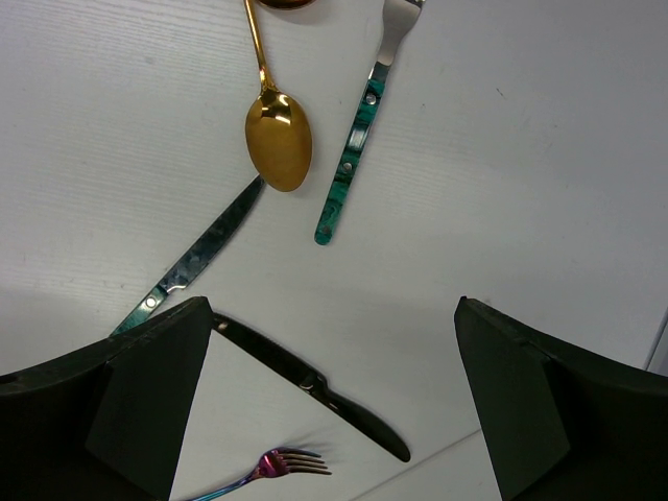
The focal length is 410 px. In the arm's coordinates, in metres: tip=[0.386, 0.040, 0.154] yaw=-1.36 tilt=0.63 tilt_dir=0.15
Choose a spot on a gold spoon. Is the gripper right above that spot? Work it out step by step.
Gold spoon: pixel (278, 138)
Where the gripper would land: (323, 232)
Offset right in the image: about -0.028 m
Offset up in the image: about 0.063 m
Image right, in the arm's axes = (cos(yaw), sin(yaw)) = (cos(-1.36), sin(-1.36)) = (0.209, -0.978)
Image up, in the arm's axes = (-sin(yaw), cos(yaw)) = (0.978, 0.209)
Move = offset right * image right + offset up * image up = -0.028 * (0.209, -0.978) + 0.063 * (0.978, 0.209) = (0.056, 0.041) m
Target = tip + move = (0.386, 0.040) + (0.056, 0.041) = (0.442, 0.081) m
Distance to move = sqrt(0.056^2 + 0.041^2) = 0.069 m
Lined up (within 0.02 m)? 0.069 >= 0.02, so no
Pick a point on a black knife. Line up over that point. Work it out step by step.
Black knife: pixel (313, 385)
Where the gripper would land: (323, 232)
Offset right in the image: about -0.010 m
Offset up in the image: about -0.123 m
Image right, in the arm's axes = (cos(yaw), sin(yaw)) = (cos(-1.36), sin(-1.36)) = (0.209, -0.978)
Image up, in the arm's axes = (-sin(yaw), cos(yaw)) = (0.978, 0.209)
Move = offset right * image right + offset up * image up = -0.010 * (0.209, -0.978) + (-0.123) * (0.978, 0.209) = (-0.122, -0.016) m
Target = tip + move = (0.386, 0.040) + (-0.122, -0.016) = (0.264, 0.024) m
Distance to move = sqrt((-0.122)^2 + (-0.016)^2) = 0.123 m
Lined up before the move (within 0.02 m)? 0.123 >= 0.02, so no
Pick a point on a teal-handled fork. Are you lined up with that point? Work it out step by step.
Teal-handled fork: pixel (350, 167)
Where the gripper would land: (323, 232)
Offset right in the image: about 0.018 m
Offset up in the image: about 0.045 m
Image right, in the arm's axes = (cos(yaw), sin(yaw)) = (cos(-1.36), sin(-1.36)) = (0.209, -0.978)
Image up, in the arm's axes = (-sin(yaw), cos(yaw)) = (0.978, 0.209)
Move = offset right * image right + offset up * image up = 0.018 * (0.209, -0.978) + 0.045 * (0.978, 0.209) = (0.048, -0.008) m
Target = tip + move = (0.386, 0.040) + (0.048, -0.008) = (0.434, 0.032) m
Distance to move = sqrt(0.048^2 + (-0.008)^2) = 0.049 m
Lined up (within 0.02 m)? 0.049 >= 0.02, so no
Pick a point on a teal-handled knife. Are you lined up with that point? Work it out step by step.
Teal-handled knife: pixel (194, 260)
Where the gripper would land: (323, 232)
Offset right in the image: about -0.093 m
Offset up in the image: about -0.020 m
Image right, in the arm's axes = (cos(yaw), sin(yaw)) = (cos(-1.36), sin(-1.36)) = (0.209, -0.978)
Image up, in the arm's axes = (-sin(yaw), cos(yaw)) = (0.978, 0.209)
Move = offset right * image right + offset up * image up = -0.093 * (0.209, -0.978) + (-0.020) * (0.978, 0.209) = (-0.039, 0.087) m
Target = tip + move = (0.386, 0.040) + (-0.039, 0.087) = (0.347, 0.127) m
Distance to move = sqrt((-0.039)^2 + 0.087^2) = 0.095 m
Lined up (within 0.02 m)? 0.095 >= 0.02, so no
